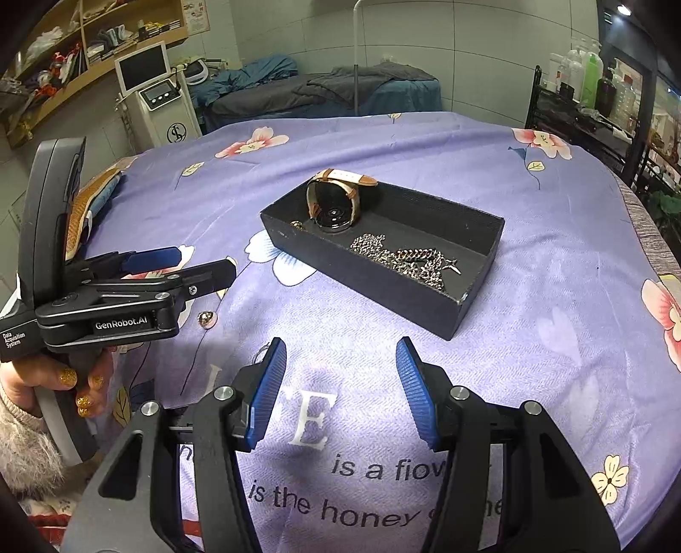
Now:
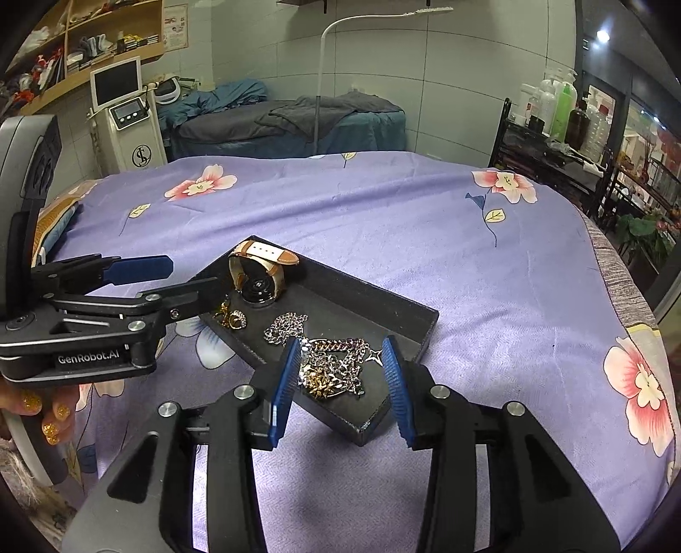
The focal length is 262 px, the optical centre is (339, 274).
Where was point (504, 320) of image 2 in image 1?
[554, 242]
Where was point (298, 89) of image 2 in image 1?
[329, 62]
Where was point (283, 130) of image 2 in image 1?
[323, 98]
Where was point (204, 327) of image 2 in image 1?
[280, 252]
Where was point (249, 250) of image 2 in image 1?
[330, 175]
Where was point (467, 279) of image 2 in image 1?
[518, 211]
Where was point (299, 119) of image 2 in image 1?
[338, 88]
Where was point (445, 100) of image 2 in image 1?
[477, 69]
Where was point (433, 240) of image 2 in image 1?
[484, 181]
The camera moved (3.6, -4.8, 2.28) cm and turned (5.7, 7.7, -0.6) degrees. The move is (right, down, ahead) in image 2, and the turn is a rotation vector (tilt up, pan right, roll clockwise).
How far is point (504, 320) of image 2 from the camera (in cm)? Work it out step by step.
In image 1: (554, 242)
Lens distortion: too large to triangulate
Depth by eye ~ 19.1 cm
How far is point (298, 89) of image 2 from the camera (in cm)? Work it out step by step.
In image 1: (329, 62)
Lens distortion: too large to triangulate
Depth by eye ~ 150.9 cm
